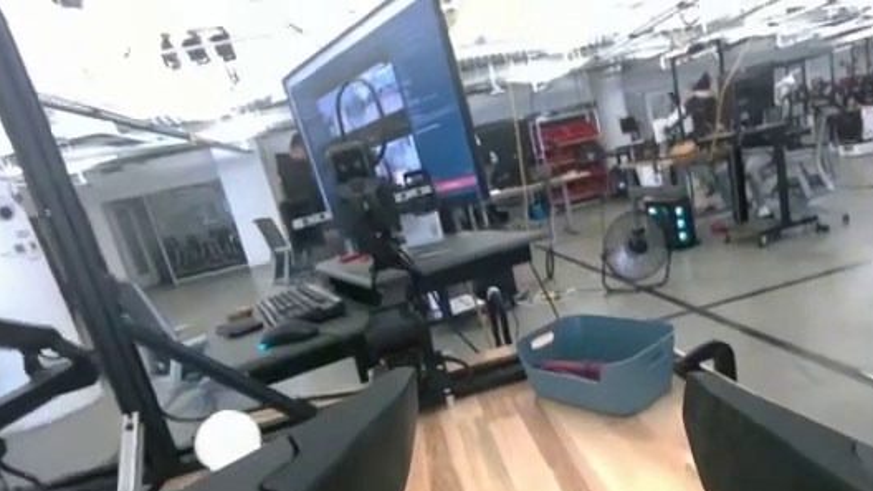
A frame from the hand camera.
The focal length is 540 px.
How far away does the white globe located at (227, 435) sit from the point where this was shot? Report lengths in cm. Answer: 51.7 centimeters.
What is the depth value of the teal bin? Report lengths in cm. Answer: 82.5 centimeters.
What's the straight distance from the white globe located at (227, 435) over to the teal bin located at (587, 346)? Report lengths in cm. Answer: 50.7 centimeters.
Can the hand, opened 40 centimeters, get around the teal bin? Return a boolean. Answer: True
